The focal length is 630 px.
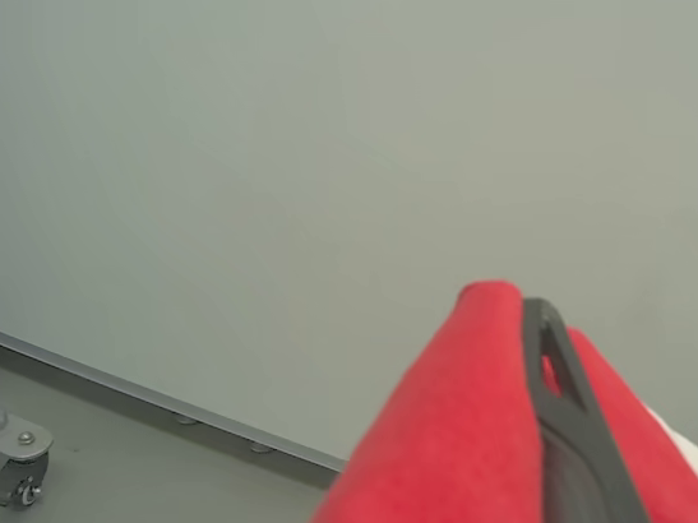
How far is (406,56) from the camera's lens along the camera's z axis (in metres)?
0.517

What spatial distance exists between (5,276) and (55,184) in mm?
146

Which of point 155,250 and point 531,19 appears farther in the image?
point 155,250

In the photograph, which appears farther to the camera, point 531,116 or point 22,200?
point 22,200

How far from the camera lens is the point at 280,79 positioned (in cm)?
56.9

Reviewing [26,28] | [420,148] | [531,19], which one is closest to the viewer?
[531,19]

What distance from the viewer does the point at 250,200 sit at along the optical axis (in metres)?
0.627

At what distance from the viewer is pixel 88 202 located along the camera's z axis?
70.0 cm

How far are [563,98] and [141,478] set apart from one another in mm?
608

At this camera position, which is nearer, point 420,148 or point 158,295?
point 420,148

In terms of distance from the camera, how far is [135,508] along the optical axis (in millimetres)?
721

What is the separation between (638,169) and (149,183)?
46.0cm

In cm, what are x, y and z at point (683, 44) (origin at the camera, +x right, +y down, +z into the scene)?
(24.6, -16.3, 42.6)

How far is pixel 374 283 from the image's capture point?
0.607m

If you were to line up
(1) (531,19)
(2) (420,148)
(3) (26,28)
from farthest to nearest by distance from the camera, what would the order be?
(3) (26,28) → (2) (420,148) → (1) (531,19)

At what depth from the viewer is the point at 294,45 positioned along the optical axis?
0.551 m

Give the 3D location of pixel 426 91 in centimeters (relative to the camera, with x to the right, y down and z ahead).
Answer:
(6.5, -14.2, 52.1)

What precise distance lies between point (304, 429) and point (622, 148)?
0.445 metres

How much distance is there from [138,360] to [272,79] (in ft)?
1.192

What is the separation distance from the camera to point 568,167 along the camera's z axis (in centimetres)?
49.6

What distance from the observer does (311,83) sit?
560 millimetres

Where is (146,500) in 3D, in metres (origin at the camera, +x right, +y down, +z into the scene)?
(-0.212, 0.257, 0.730)

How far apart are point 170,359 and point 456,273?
345mm
